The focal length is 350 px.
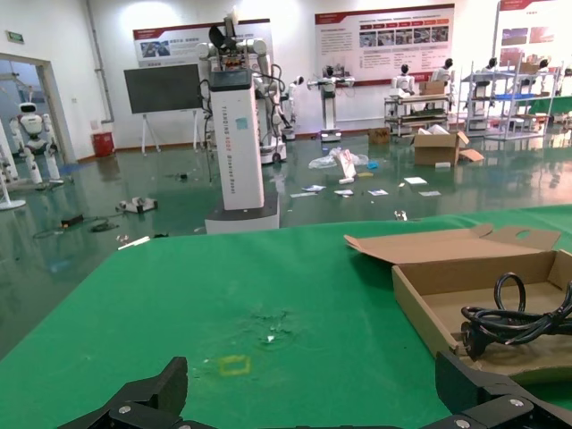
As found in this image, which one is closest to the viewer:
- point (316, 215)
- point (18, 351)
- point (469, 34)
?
point (18, 351)

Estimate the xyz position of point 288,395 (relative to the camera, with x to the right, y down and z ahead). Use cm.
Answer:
(0.5, 19.8, 37.8)

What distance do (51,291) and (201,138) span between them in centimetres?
456.3

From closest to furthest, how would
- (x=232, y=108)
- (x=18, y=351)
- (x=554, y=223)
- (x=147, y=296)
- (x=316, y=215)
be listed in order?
(x=18, y=351) → (x=147, y=296) → (x=554, y=223) → (x=232, y=108) → (x=316, y=215)

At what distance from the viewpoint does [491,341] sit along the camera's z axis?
15.05 inches

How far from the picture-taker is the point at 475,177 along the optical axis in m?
3.756

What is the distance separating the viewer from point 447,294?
1.718 ft

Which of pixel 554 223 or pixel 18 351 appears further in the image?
pixel 554 223

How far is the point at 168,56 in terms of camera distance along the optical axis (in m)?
6.174

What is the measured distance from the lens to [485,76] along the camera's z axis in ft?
17.159

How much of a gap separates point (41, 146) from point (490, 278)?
5442mm

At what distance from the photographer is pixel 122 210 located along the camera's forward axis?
3.669m

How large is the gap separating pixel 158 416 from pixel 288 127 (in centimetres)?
627.7

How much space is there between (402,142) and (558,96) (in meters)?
2.296

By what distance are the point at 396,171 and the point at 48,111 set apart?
5569 millimetres

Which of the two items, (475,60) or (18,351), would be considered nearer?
(18,351)

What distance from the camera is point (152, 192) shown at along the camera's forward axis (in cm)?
421.8

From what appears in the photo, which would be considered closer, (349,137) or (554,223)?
(554,223)

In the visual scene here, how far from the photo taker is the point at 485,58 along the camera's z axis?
6.007 meters

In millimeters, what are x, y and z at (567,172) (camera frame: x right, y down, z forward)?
(3041, -437, 3719)

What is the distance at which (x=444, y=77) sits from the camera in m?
5.758

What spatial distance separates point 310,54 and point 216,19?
1.741m

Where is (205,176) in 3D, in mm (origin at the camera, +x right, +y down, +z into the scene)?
(-1064, -492, 4762)
